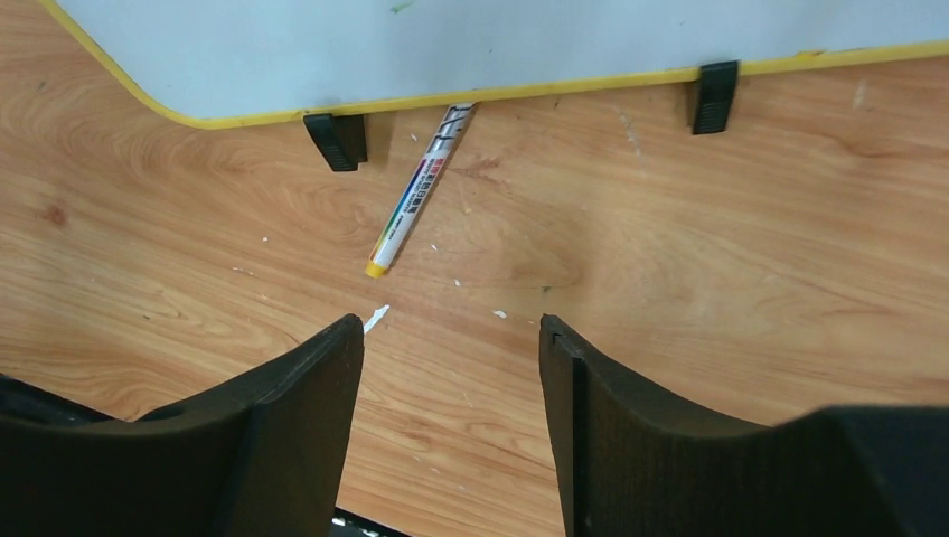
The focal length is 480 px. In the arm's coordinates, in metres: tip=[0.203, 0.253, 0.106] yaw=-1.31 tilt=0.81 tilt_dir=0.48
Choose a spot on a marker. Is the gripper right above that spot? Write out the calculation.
Marker: pixel (430, 168)
Spot straight below the gripper: (499, 290)
Error right in the image: about -0.031 m
Error up in the image: about 0.058 m
Image right, in the arm's axes = (cos(yaw), sin(yaw)) = (cos(-1.31), sin(-1.31)) = (0.258, -0.966)
Image up, in the arm's axes = (-sin(yaw), cos(yaw)) = (0.966, 0.258)
Move = error right * image right + error up * image up = -0.031 * (0.258, -0.966) + 0.058 * (0.966, 0.258) = (0.048, 0.045) m
New position = tip + move = (0.203, 0.253) + (0.048, 0.045) = (0.251, 0.298) m
Length of the move = sqrt(0.048^2 + 0.045^2) = 0.066 m
Lined up (within 0.02 m)? 0.066 >= 0.02, so no
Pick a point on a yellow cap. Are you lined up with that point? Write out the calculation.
Yellow cap: pixel (374, 269)
Spot straight below the gripper: (499, 290)
Error right in the image: about -0.061 m
Error up in the image: about 0.010 m
Image right, in the arm's axes = (cos(yaw), sin(yaw)) = (cos(-1.31), sin(-1.31)) = (0.258, -0.966)
Image up, in the arm's axes = (-sin(yaw), cos(yaw)) = (0.966, 0.258)
Move = error right * image right + error up * image up = -0.061 * (0.258, -0.966) + 0.010 * (0.966, 0.258) = (-0.006, 0.062) m
New position = tip + move = (0.203, 0.253) + (-0.006, 0.062) = (0.197, 0.315) m
Length of the move = sqrt((-0.006)^2 + 0.062^2) = 0.062 m
Lined up (within 0.02 m)? 0.062 >= 0.02, so no
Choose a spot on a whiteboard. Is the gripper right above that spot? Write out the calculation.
Whiteboard: pixel (228, 58)
Spot straight below the gripper: (499, 290)
Error right in the image: about -0.100 m
Error up in the image: about 0.098 m
Image right, in the arm's axes = (cos(yaw), sin(yaw)) = (cos(-1.31), sin(-1.31)) = (0.258, -0.966)
Image up, in the arm's axes = (-sin(yaw), cos(yaw)) = (0.966, 0.258)
Move = error right * image right + error up * image up = -0.100 * (0.258, -0.966) + 0.098 * (0.966, 0.258) = (0.069, 0.122) m
New position = tip + move = (0.203, 0.253) + (0.069, 0.122) = (0.272, 0.375) m
Length of the move = sqrt(0.069^2 + 0.122^2) = 0.140 m
Lined up (within 0.02 m)? 0.140 >= 0.02, so no
